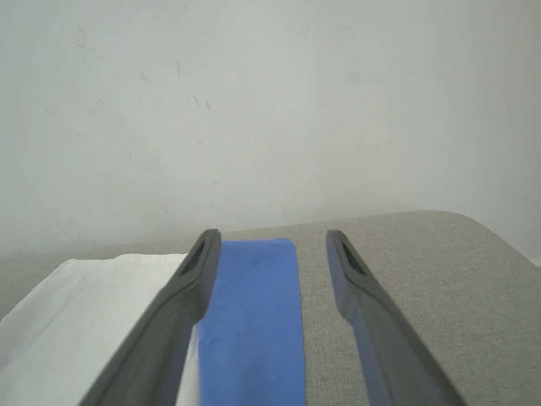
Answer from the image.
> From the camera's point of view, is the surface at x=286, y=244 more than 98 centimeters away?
no
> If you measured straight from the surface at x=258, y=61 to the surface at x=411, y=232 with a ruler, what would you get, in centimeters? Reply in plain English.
In the real scene, the surface at x=258, y=61 and the surface at x=411, y=232 are separated by 37.3 centimeters, point to point.
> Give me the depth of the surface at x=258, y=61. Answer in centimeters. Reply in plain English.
Measured from the camera, the surface at x=258, y=61 is 47.5 centimeters away.
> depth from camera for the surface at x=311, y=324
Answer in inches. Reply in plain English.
Relative to the camera, the surface at x=311, y=324 sits at a depth of 11.0 inches.
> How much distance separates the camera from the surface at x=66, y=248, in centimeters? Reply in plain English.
In this image, the depth of the surface at x=66, y=248 is roughly 68.6 centimeters.
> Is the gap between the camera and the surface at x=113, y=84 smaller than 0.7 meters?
yes
